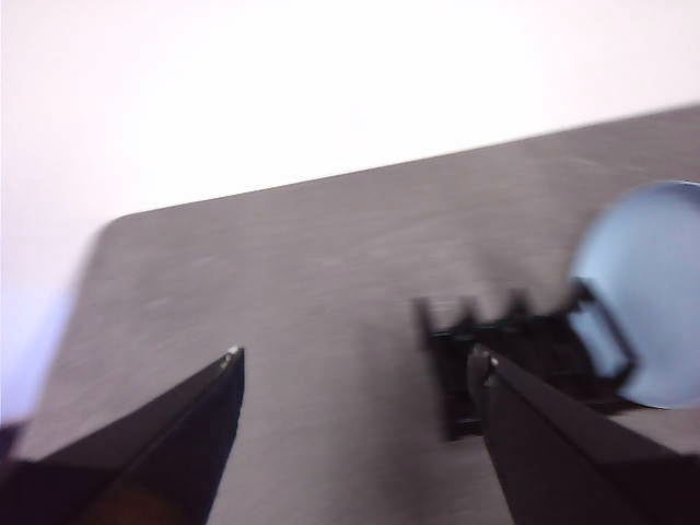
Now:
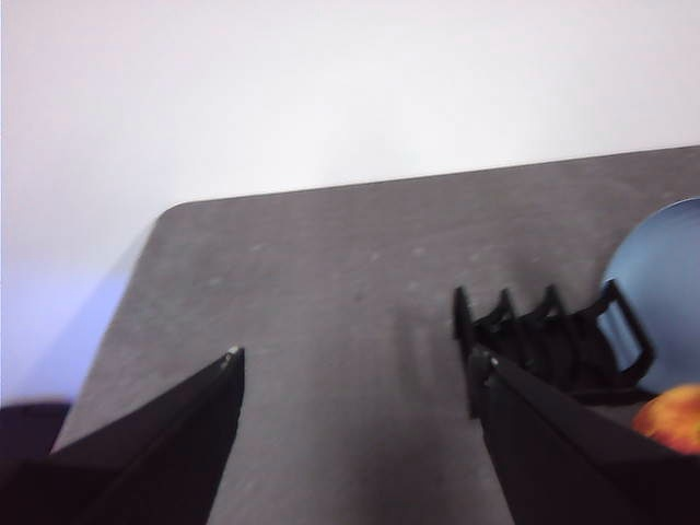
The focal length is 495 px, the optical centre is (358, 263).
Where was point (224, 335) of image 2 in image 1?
[174, 363]
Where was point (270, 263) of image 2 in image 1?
[220, 278]
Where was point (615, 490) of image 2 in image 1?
on the gripper
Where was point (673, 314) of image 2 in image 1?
[651, 309]
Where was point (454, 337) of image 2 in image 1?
[423, 348]
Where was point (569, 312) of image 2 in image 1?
[541, 312]
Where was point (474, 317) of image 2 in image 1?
[442, 325]
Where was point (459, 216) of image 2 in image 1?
[421, 208]
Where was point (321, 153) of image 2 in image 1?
[266, 151]
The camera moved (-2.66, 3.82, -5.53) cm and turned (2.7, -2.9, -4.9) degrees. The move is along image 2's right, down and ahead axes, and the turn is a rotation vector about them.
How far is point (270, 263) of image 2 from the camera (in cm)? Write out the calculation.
In image 1: (220, 278)
Lens distortion: small
With the camera's turn undone = (220, 278) rotated by (-2.7, 2.9, 4.9) degrees = (245, 290)
Disparity in y = 290 - 263 = 27 px
Pixels from centre = 290 - 263 = 27 px
Depth = (focal length * move down - pixels from centre * move ahead) / disparity = (495 * 3.82 - 27 * (-5.53)) / 27 = (1890.9 - (-149.31)) / 27 = 2040.21 / 27 = 75.6 cm
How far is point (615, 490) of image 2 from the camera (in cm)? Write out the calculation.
In image 1: it moves with the camera, so can't triangulate
Depth: about 7.2 cm
